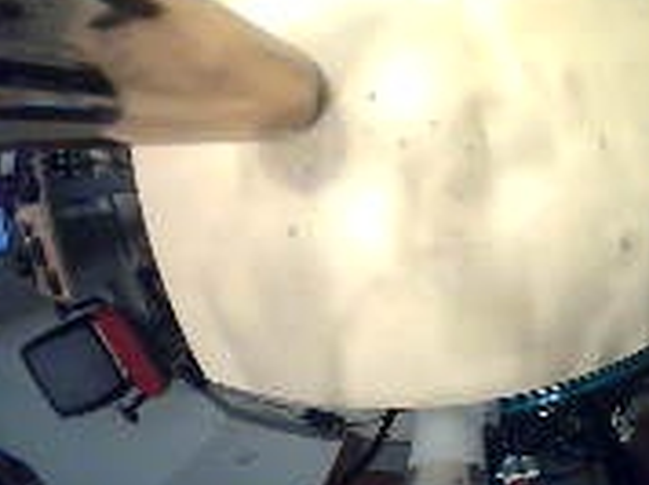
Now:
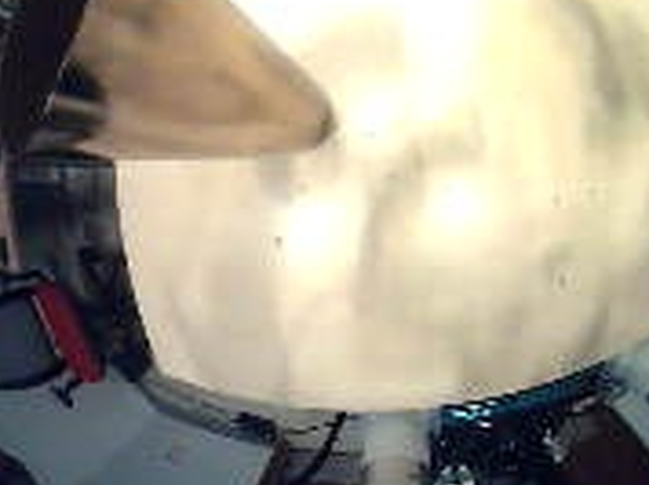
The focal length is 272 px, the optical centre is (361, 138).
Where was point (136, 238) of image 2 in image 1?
[165, 247]
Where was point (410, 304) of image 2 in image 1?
[448, 288]
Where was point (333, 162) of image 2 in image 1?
[342, 136]
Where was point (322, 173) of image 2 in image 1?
[337, 150]
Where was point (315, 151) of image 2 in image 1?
[315, 127]
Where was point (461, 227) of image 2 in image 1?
[496, 191]
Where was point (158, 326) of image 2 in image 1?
[197, 332]
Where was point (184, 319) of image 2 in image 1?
[218, 322]
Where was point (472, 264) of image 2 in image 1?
[516, 233]
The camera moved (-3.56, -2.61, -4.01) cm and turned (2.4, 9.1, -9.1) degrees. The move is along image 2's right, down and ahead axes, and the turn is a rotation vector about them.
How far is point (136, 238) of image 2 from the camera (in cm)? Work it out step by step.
Same point in image 1: (165, 247)
Lens distortion: too large to triangulate
Depth ≈ 33.4 cm
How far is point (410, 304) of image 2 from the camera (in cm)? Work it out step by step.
Same point in image 1: (448, 288)
Lens distortion: too large to triangulate
Depth ≈ 29.5 cm
